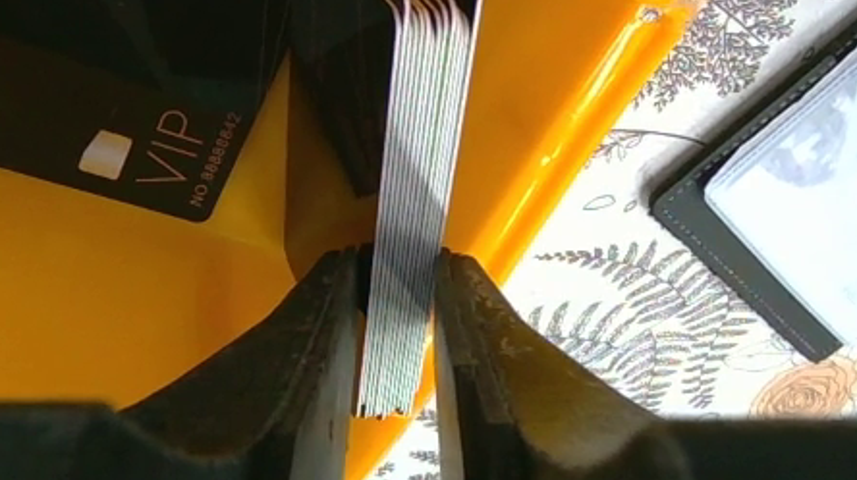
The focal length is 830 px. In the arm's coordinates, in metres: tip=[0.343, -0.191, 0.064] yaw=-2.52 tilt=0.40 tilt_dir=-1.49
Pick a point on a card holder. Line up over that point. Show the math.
Card holder: pixel (676, 197)
Going straight down, the gripper lands at: (398, 271)
Offset right in the picture: about 0.083 m
Offset up in the picture: about -0.025 m (measured parallel to the ground, though from here the point appears above the landing spot)
Picture right, in the arm's axes = (cos(yaw), sin(yaw)) = (cos(-2.52), sin(-2.52)) = (-0.813, -0.582)
Picture up, in the arm's axes = (-sin(yaw), cos(yaw)) = (0.582, -0.813)
Move = offset right * picture right + offset up * picture up = 0.083 * (-0.813, -0.582) + (-0.025) * (0.582, -0.813) = (-0.082, -0.028) m
Target = tip + move = (0.343, -0.191) + (-0.082, -0.028) = (0.261, -0.219) m
Length of the move = sqrt((-0.082)^2 + (-0.028)^2) = 0.087 m
Lined up before the move (within 0.02 m)? 0.087 >= 0.02, so no
